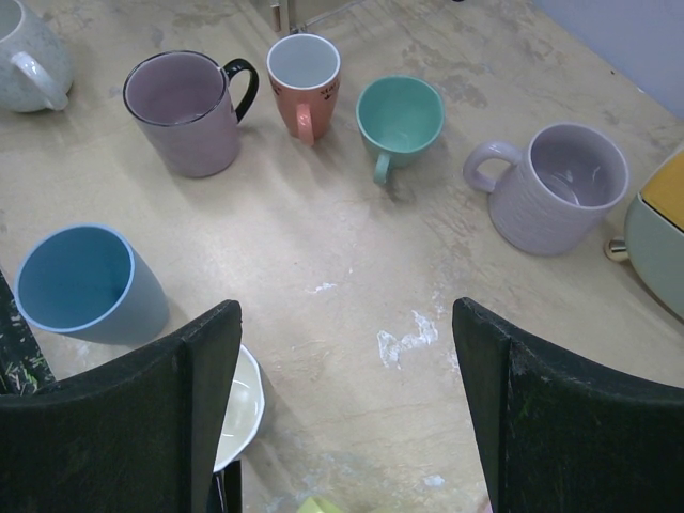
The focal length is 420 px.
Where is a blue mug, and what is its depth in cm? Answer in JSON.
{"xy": [83, 285], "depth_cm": 33.1}
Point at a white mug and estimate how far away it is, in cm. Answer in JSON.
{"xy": [36, 68], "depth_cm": 38.6}
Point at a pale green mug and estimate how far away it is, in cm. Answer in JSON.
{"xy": [400, 109], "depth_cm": 44.1}
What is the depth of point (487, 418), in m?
0.11
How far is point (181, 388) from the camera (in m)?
0.10
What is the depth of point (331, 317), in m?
0.39
